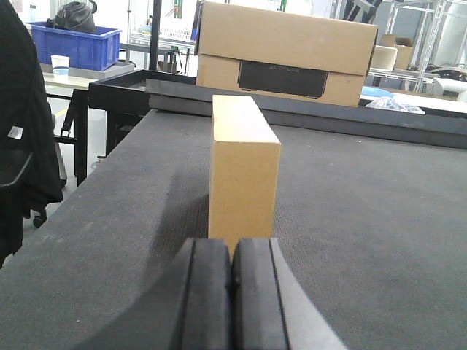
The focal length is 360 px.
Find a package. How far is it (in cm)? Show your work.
Location: (244, 170)
Opposite edges: (210, 175), (277, 177)
Apparent span = √((277 − 210)² + (177 − 175)²) = 67 px
Physical span ≈ 5.6 cm
Depth = focal length × physical span ÷ apparent span = 360 × 5.6 ÷ 67 = 30.1 cm
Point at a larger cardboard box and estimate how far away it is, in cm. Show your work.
Location: (284, 55)
Opposite edges: (196, 42), (369, 66)
Apparent span = √((369 − 196)² + (66 − 42)²) = 175 px
Physical span ≈ 47.8 cm
Depth = focal length × physical span ÷ apparent span = 360 × 47.8 ÷ 175 = 98.3 cm
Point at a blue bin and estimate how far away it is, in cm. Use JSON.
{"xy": [73, 46], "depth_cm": 157.5}
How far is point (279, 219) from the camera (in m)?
0.491
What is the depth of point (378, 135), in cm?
102.1
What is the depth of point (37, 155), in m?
1.021
